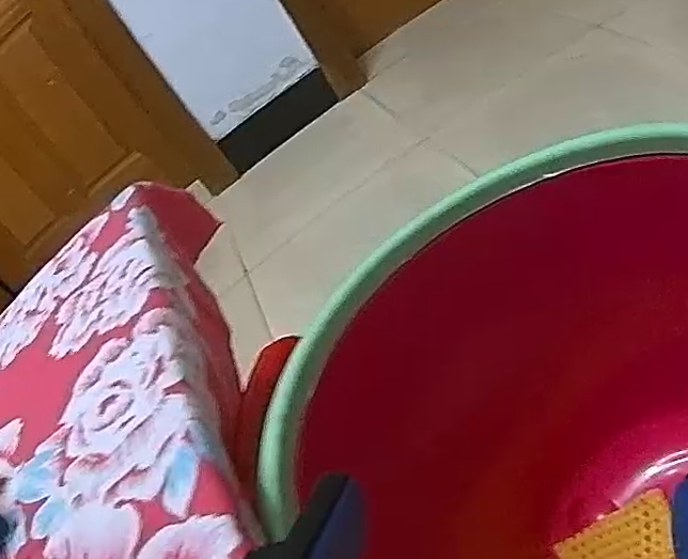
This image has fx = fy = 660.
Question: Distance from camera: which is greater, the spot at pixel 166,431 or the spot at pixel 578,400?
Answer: the spot at pixel 578,400

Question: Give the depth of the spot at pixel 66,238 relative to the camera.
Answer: ~2.031 meters

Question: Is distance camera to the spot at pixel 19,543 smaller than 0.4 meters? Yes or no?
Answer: yes

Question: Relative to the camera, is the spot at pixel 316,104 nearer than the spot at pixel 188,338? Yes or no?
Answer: no

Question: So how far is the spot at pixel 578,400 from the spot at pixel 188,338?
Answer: ~0.226 meters

